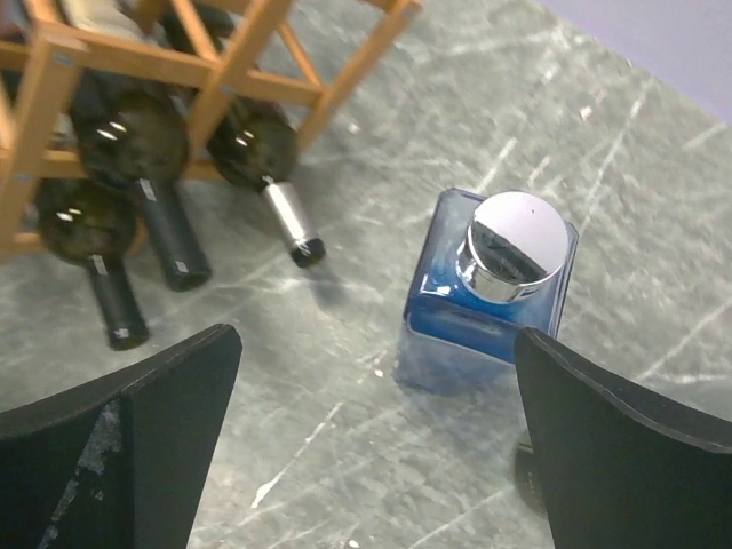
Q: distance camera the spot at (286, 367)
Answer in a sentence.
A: It's about 46.0 cm away.
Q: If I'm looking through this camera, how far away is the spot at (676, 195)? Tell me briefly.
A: 49.5 cm or so.
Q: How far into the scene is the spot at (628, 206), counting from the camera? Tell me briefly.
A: Depth: 49.4 cm.
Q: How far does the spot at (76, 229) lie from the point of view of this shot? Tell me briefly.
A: 40.0 cm or so.
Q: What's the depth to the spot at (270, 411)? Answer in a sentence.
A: I'd say 44.9 cm.
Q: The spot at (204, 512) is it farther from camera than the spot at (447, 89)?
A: No
